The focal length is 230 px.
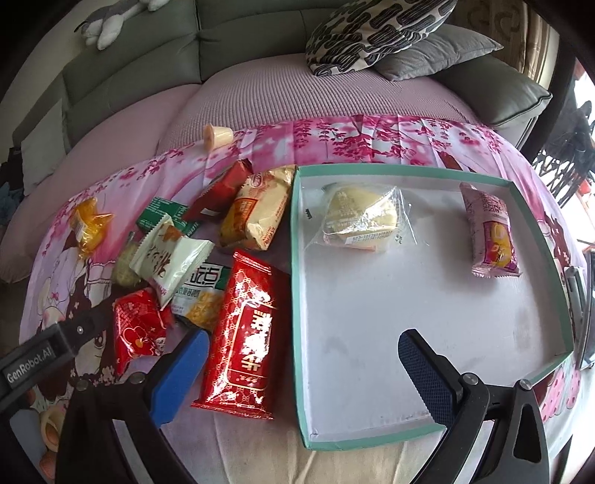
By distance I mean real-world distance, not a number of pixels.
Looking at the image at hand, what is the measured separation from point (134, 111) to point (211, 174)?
660 millimetres

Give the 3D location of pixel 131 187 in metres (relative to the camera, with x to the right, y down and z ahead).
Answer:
(-0.263, -0.117, 0.269)

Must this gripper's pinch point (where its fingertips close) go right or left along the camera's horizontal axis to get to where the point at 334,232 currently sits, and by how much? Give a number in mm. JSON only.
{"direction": "right", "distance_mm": 21}

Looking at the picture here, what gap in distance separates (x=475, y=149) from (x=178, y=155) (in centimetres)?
48.0

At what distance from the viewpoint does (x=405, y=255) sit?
7.40 inches

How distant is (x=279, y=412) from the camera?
0.141 m

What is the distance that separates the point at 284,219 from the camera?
211mm

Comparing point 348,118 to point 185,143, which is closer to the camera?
point 348,118

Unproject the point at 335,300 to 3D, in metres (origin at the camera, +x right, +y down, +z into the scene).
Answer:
(0.026, 0.030, 0.175)

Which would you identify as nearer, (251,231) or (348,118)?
(251,231)

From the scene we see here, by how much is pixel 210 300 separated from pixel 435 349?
177mm

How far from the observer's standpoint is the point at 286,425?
0.136 m

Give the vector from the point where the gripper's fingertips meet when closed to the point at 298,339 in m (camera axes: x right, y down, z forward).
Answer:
(-0.003, 0.012, 0.009)

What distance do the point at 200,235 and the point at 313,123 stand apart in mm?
233

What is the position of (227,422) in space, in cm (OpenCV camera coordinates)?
(-5.7, 12.2, 13.8)

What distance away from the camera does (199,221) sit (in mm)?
217

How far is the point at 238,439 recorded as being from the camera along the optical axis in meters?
0.131

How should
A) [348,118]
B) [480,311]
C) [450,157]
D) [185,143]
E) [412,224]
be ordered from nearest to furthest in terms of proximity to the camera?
[480,311]
[412,224]
[450,157]
[348,118]
[185,143]

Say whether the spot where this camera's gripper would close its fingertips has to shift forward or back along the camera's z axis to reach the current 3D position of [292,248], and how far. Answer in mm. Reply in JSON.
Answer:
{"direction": "forward", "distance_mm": 37}

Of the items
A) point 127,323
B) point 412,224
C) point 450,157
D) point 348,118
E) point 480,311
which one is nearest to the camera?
point 127,323

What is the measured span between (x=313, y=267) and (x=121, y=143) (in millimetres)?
592

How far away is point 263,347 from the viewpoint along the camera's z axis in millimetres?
147

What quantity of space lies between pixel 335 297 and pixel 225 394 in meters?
0.108

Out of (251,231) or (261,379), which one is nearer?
(261,379)

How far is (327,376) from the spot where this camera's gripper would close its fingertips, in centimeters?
5.3

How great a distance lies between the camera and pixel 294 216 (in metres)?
0.180

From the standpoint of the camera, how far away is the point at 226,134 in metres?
0.278
